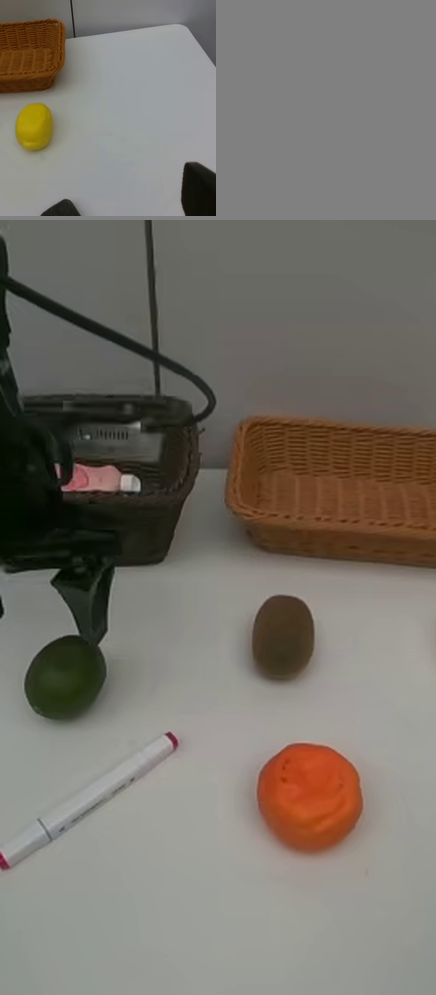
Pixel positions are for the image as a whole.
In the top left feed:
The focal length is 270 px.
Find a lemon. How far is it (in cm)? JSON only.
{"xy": [34, 126], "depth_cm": 41.9}
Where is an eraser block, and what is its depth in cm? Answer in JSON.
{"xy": [61, 208], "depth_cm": 36.9}
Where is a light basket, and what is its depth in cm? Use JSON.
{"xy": [1, 82], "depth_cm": 51.5}
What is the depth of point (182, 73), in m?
0.557
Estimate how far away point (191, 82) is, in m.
0.537
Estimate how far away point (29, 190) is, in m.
0.409
